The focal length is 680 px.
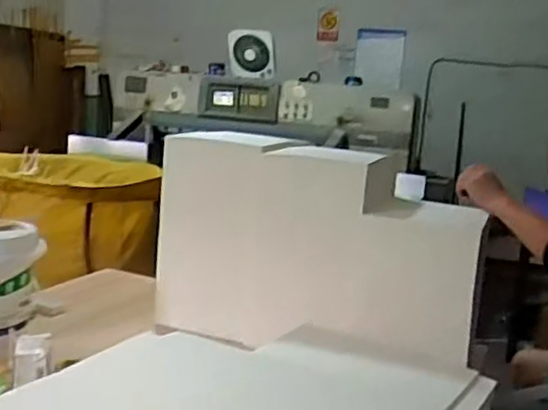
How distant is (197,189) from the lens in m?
1.62

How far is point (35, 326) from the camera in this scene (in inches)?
64.15

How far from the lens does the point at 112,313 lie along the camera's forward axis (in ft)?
5.77

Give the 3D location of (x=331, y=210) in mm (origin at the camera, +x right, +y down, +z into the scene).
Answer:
(128, 12, 1511)

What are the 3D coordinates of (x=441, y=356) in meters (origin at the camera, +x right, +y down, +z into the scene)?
(0.354, 0.321, 1.440)

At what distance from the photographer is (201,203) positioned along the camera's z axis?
162.9 centimetres

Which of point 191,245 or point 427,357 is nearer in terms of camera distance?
point 427,357

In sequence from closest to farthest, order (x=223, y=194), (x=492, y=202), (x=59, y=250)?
(x=492, y=202), (x=223, y=194), (x=59, y=250)

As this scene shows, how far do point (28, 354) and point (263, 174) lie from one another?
63.1cm

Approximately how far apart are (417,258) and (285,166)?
1.182ft

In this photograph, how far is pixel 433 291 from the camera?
4.681ft

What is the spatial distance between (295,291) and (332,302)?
0.308ft

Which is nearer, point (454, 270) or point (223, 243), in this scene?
point (454, 270)

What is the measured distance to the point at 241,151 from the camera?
1571mm

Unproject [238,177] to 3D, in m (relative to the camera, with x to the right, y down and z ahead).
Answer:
(-0.083, -0.065, 1.592)

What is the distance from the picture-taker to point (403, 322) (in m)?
1.47

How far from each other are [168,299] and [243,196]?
0.32 meters

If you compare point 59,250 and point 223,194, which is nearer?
point 223,194

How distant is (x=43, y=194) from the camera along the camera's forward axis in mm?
2549

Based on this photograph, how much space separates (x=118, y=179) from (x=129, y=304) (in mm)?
1177

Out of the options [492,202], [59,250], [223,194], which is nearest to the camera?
[492,202]

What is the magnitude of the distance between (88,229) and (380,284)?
4.729ft

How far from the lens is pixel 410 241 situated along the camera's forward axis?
142.5cm
